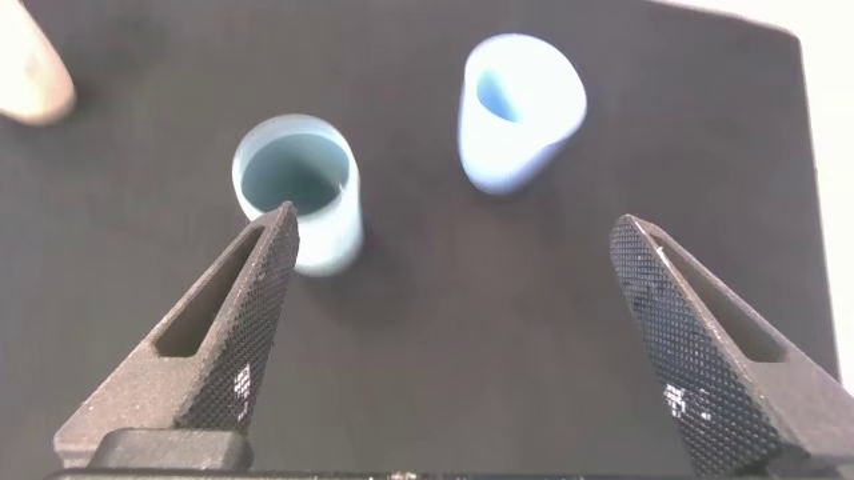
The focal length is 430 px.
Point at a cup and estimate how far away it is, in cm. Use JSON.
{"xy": [295, 167], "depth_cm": 30.3}
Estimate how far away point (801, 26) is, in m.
0.49
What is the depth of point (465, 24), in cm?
43.6
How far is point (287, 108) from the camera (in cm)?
38.3
